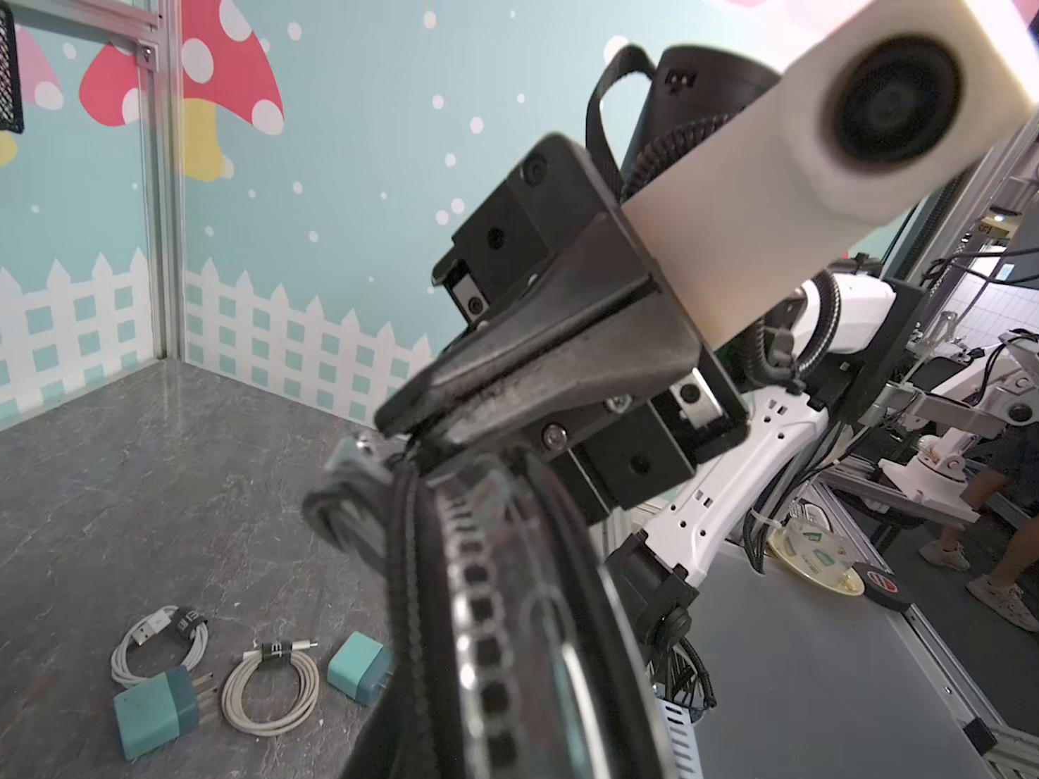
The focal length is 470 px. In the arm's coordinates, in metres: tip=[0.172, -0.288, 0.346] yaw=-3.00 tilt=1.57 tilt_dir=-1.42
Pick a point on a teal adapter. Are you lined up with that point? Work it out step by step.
Teal adapter: at (164, 706)
Going straight down, the gripper lands: below the picture
Gap right in the picture ~ -0.179 m
Gap up in the picture ~ 0.156 m
Picture right, in the arm's axes = (cos(yaw), sin(yaw)) = (cos(-3.00), sin(-3.00)) = (-0.990, -0.141)
Picture up, in the arm's axes = (-sin(yaw), cos(yaw)) = (0.141, -0.990)
Move = gap right * picture right + gap up * picture up = -0.179 * (-0.990, -0.141) + 0.156 * (0.141, -0.990) = (0.199, -0.129) m
Goal = tip + move = (0.172, -0.288) + (0.199, -0.129) = (0.371, -0.417) m
Distance to move = sqrt(0.199**2 + (-0.129)**2) = 0.237 m
Lined up (within 0.02 m)? 0.237 >= 0.02, so no
